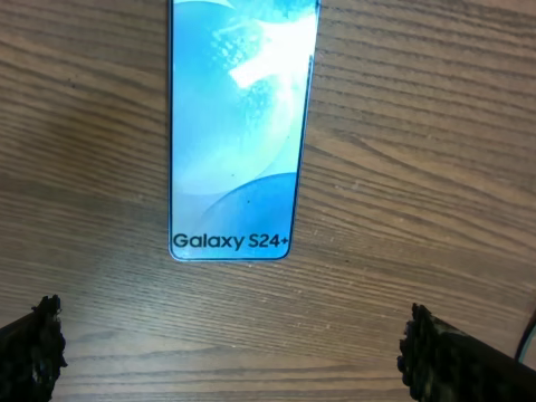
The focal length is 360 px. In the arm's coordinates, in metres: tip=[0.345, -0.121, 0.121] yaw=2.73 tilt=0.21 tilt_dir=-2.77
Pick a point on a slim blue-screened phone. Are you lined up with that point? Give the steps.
Slim blue-screened phone: pixel (242, 40)
Spot straight below the gripper: (204, 196)
Offset right in the picture ~ 0.020 m
Offset up in the picture ~ 0.083 m
Picture right, in the arm's axes = (cos(yaw), sin(yaw)) = (cos(2.73), sin(2.73)) = (-0.916, 0.400)
Picture up, in the arm's axes = (-sin(yaw), cos(yaw)) = (-0.400, -0.916)
Move = offset right * picture right + offset up * picture up = 0.020 * (-0.916, 0.400) + 0.083 * (-0.400, -0.916) = (-0.052, -0.068) m
Target = tip + move = (0.345, -0.121) + (-0.052, -0.068) = (0.293, -0.189) m
Distance to move = sqrt((-0.052)**2 + (-0.068)**2) = 0.086 m
Lined up (within 0.02 m)? 0.086 >= 0.02, so no
